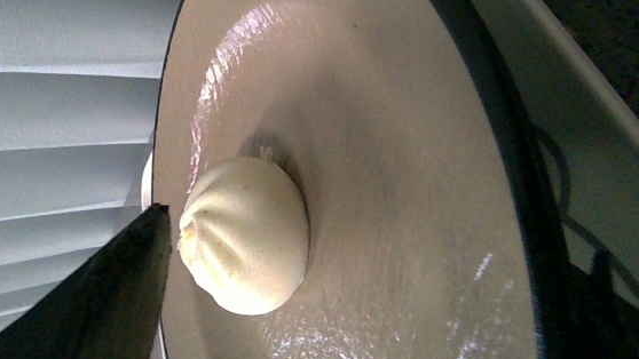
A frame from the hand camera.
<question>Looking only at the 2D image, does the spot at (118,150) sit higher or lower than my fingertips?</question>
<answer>Higher.</answer>
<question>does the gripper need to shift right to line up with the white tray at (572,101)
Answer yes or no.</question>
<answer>Yes.</answer>
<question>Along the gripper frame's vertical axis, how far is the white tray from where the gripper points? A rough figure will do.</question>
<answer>Up by 2 cm.</answer>
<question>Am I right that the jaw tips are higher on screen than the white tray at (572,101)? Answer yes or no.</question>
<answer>No.</answer>
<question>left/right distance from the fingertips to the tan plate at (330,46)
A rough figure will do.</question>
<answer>Right by 1 cm.</answer>
